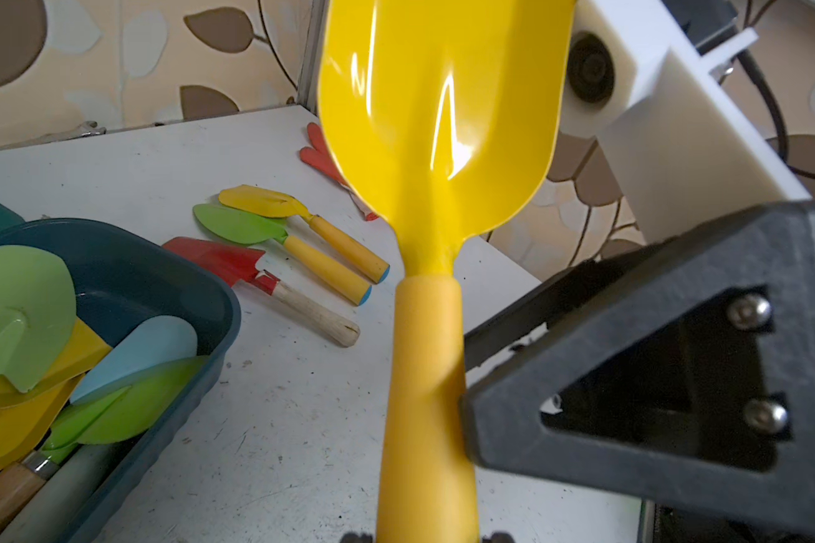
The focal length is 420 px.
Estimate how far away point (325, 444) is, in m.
0.342
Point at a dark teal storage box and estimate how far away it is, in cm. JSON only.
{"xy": [131, 279], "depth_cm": 33.8}
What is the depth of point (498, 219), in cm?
12.0
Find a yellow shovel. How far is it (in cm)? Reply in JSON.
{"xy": [448, 30], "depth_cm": 11.9}
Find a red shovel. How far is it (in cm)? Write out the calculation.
Pixel: (227, 261)
Edges: (193, 238), (358, 328)
Size in pixels = √((358 - 193)² + (328 - 238)²) = 188 px
Real size ≈ 18.5 cm
Depth = focal length × real size / size in pixels = 420 × 18.5 / 188 = 41.3 cm
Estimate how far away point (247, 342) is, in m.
0.377
